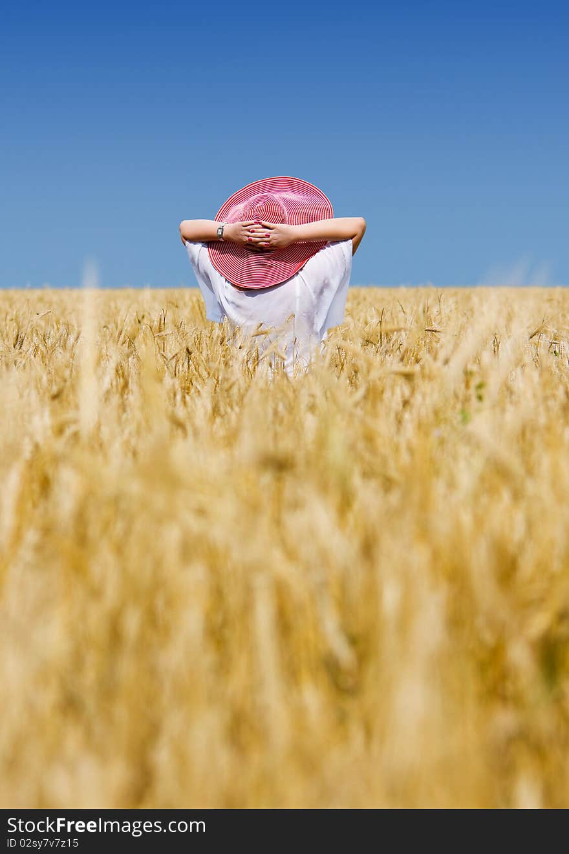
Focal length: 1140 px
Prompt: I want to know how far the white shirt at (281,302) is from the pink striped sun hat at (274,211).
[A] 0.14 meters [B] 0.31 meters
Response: B

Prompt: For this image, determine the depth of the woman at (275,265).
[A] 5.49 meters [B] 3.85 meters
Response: B

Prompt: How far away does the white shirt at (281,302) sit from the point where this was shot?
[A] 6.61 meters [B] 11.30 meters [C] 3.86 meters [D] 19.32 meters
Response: C

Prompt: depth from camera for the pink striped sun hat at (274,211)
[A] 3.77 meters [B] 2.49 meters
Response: A

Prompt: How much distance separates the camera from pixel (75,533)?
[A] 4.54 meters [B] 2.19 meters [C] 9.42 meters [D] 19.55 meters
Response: B

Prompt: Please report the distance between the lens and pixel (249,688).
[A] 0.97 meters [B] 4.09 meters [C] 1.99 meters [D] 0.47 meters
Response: C

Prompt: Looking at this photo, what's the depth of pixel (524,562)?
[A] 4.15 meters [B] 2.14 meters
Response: B

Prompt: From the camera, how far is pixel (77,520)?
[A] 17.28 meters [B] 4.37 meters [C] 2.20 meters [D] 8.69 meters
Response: C

